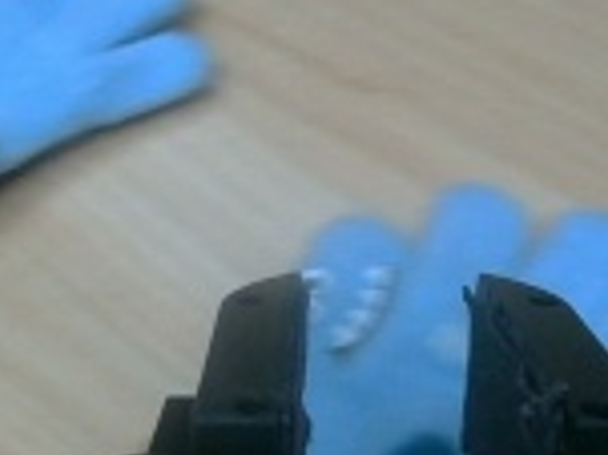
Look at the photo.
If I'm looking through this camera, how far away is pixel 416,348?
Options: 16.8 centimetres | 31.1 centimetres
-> 16.8 centimetres
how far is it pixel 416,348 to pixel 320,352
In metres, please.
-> 0.019 metres.
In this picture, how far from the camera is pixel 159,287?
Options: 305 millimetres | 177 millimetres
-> 177 millimetres
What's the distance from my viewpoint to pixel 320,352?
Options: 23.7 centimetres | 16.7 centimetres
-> 16.7 centimetres
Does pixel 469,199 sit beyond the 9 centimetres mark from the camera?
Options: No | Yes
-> Yes
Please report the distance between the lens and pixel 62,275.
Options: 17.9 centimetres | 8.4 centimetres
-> 17.9 centimetres
